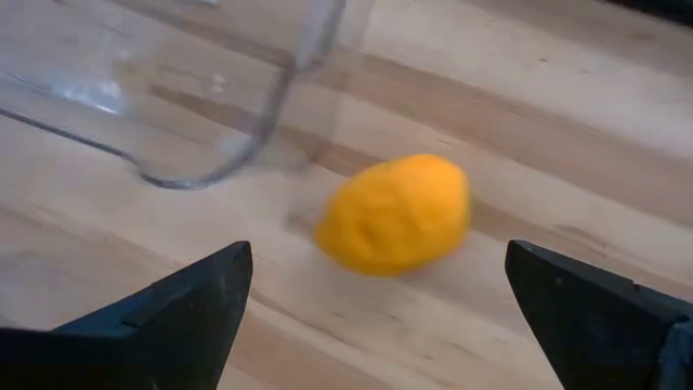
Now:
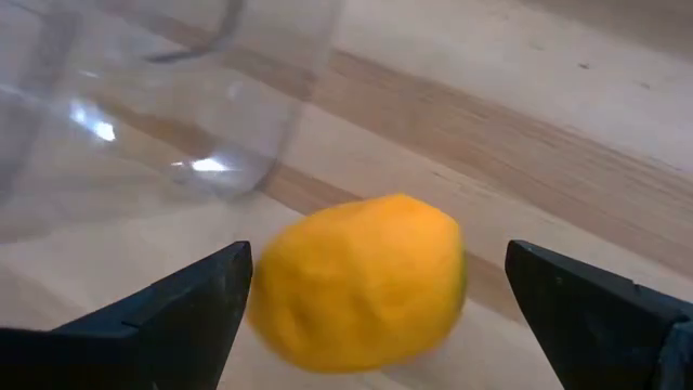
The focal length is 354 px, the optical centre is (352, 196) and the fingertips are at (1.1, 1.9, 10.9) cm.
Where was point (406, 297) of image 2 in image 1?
[435, 216]
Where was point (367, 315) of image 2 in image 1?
[412, 228]
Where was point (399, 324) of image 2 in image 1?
[432, 234]
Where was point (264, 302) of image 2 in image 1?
[339, 229]
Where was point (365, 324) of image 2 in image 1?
[409, 234]
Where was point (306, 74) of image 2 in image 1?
[343, 73]
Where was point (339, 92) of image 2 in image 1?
[367, 84]
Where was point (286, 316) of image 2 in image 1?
[356, 236]
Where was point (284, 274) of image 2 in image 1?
[352, 209]
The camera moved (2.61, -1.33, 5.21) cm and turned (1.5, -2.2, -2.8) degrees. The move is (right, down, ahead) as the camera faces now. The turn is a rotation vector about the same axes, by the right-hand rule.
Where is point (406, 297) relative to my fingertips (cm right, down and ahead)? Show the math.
Same point in image 1: (435, 216)
Lens distortion: small
Without the rotation = (435, 216) rotated by (-1.5, 2.2, 2.8) degrees = (448, 230)
Shift in y = 230 − 297 = -67 px
Pixels from centre = 230 − 196 = 34 px
Depth = (focal length × move down − pixels from centre × move ahead) / shift = (354 × (-1.33) − 34 × 5.21) / (-67) = (-470.82 − 177.14) / (-67) = -647.96 / (-67) = 9.7 cm
Right of the camera = (x − centre x) × depth / focal length = (406 − 352) × 9.7 / 354 = 1.5 cm
Down from the camera = (y − centre y) × depth / focal length = (297 − 196) × 9.7 / 354 = 2.8 cm
From the fingertips = (right, down, depth) − fingertips = (1.5, 2.8, 9.7) − (1.1, 1.9, 10.9) = (0.4, 0.9, -1.2) cm
If I closed now, would that point be between the fingertips? yes
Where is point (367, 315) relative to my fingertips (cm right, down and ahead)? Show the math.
Same point in image 1: (412, 228)
Lens distortion: small
Without the rotation = (412, 228) rotated by (-1.5, 2.2, 2.8) degrees = (424, 241)
Shift in y = 241 − 315 = -74 px
Pixels from centre = 241 − 196 = 45 px
Depth = (focal length × move down − pixels from centre × move ahead) / shift = (354 × (-1.33) − 45 × 5.21) / (-74) = (-470.82 − 234.45) / (-74) = -705.27 / (-74) = 9.5 cm
Right of the camera = (x − centre x) × depth / focal length = (367 − 352) × 9.5 / 354 = 0.4 cm
Down from the camera = (y − centre y) × depth / focal length = (315 − 196) × 9.5 / 354 = 3.2 cm
From the fingertips = (right, down, depth) − fingertips = (0.4, 3.2, 9.5) − (1.1, 1.9, 10.9) = (-0.7, 1.3, -1.4) cm
If I closed now, would that point be between the fingertips? yes
